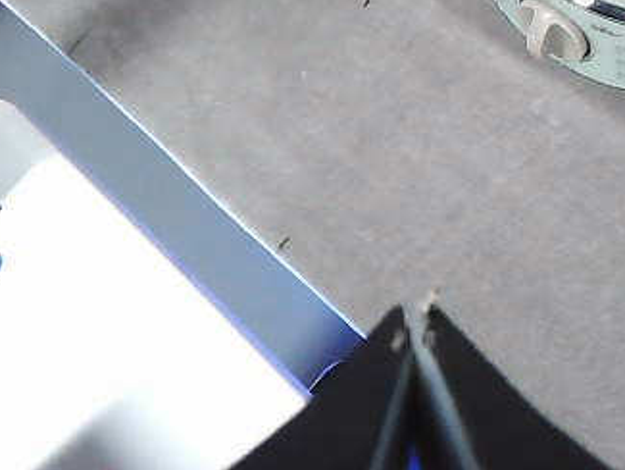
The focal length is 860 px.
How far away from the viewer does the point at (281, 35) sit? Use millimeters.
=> About 549 mm.
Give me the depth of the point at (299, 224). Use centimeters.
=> Around 51.2 cm.
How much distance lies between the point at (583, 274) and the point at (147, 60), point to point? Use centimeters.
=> That's roughly 31.9 cm.
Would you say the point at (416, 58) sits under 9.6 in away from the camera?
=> Nope
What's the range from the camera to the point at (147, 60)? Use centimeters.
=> That's 58.5 cm.
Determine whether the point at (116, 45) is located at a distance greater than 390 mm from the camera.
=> Yep
